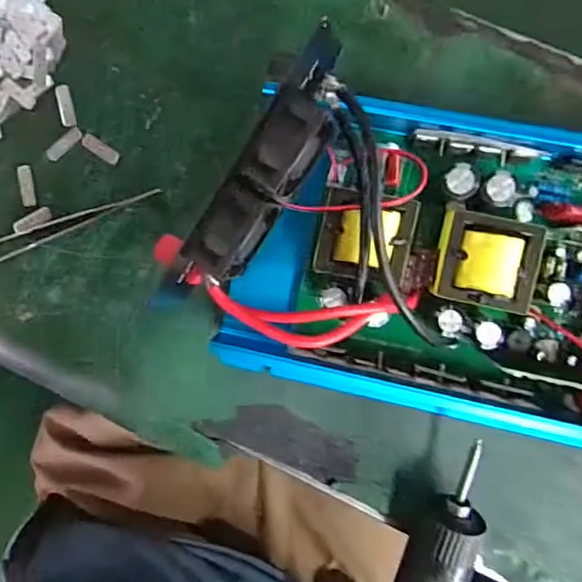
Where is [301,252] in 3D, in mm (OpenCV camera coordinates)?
(4, -23, 306)

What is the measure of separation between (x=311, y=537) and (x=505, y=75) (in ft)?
1.178

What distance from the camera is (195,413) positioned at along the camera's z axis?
12.87 inches

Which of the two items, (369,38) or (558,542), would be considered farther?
(558,542)

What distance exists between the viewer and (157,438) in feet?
1.096

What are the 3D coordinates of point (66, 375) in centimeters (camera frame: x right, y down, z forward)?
(-14.4, 5.3, 32.8)

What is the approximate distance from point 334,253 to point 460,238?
0.061 meters

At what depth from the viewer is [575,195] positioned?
29.8cm

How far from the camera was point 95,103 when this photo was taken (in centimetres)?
31.0

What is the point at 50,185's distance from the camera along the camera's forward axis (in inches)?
12.40

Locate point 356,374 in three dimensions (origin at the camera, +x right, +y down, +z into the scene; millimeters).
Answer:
(31, 42, 287)

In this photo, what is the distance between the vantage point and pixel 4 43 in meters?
0.308

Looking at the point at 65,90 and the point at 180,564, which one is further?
the point at 180,564

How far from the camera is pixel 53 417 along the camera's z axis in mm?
430

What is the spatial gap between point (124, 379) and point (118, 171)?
0.129m

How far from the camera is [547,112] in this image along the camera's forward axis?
0.303 meters

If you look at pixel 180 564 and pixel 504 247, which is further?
pixel 180 564

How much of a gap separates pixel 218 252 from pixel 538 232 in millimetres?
156

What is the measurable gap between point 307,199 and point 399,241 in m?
0.058

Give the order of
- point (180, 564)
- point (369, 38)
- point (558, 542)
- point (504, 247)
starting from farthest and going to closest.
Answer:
point (180, 564)
point (558, 542)
point (369, 38)
point (504, 247)

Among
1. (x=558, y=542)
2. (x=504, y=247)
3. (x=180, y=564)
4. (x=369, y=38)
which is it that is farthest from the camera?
(x=180, y=564)

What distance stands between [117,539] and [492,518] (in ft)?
0.888

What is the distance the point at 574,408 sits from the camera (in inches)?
11.88
